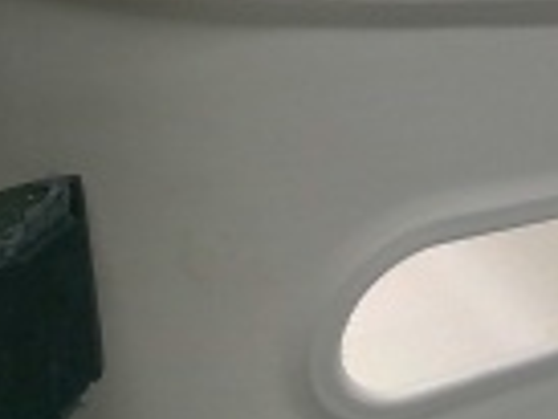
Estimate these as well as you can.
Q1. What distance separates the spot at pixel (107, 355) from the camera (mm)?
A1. 116 millimetres

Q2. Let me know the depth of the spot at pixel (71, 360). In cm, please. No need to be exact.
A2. 9 centimetres

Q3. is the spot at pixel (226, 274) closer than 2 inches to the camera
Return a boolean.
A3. false

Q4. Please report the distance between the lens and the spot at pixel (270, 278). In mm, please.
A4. 113 millimetres

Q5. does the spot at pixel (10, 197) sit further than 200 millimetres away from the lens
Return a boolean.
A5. false

